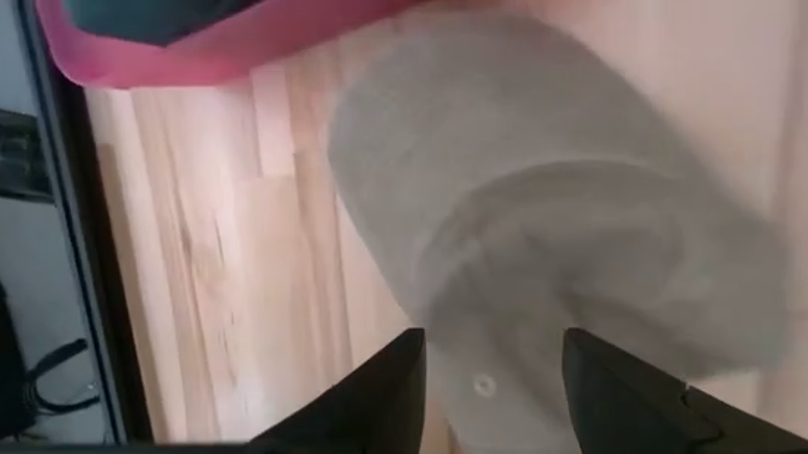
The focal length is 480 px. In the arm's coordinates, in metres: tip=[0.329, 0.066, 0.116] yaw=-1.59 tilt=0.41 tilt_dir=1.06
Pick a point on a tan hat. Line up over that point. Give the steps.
Tan hat: at (569, 252)
Where the gripper would land: (553, 291)
Gap right in the picture ≈ 0.005 m
Gap up in the picture ≈ 0.014 m
Picture right, in the arm's axes = (cos(yaw), sin(yaw)) = (cos(-1.59), sin(-1.59)) = (-0.019, -1.000)
Picture up, in the arm's axes = (-sin(yaw), cos(yaw)) = (1.000, -0.019)
Move = gap right × picture right + gap up × picture up = 0.005 × (-0.019, -1.000) + 0.014 × (1.000, -0.019) = (0.014, -0.005) m
Goal = tip + move = (0.329, 0.066) + (0.014, -0.005) = (0.343, 0.061) m
Distance to move = √(0.014² + (-0.005)²) = 0.015 m
Lined up before moving (within 0.02 m)? 0.015 < 0.02, so yes
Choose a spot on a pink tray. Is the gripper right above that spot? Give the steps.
Pink tray: at (199, 53)
Where the gripper would land: (553, 291)
Gap right in the picture ≈ -0.160 m
Gap up in the picture ≈ 0.100 m
Picture right, in the arm's axes = (cos(yaw), sin(yaw)) = (cos(-1.59), sin(-1.59)) = (-0.019, -1.000)
Picture up, in the arm's axes = (-sin(yaw), cos(yaw)) = (1.000, -0.019)
Move = gap right × picture right + gap up × picture up = -0.160 × (-0.019, -1.000) + 0.100 × (1.000, -0.019) = (0.103, 0.158) m
Goal = tip + move = (0.329, 0.066) + (0.103, 0.158) = (0.432, 0.224) m
Distance to move = √(0.103² + 0.158²) = 0.189 m
Lined up (within 0.02 m)? 0.189 ≥ 0.02, so no
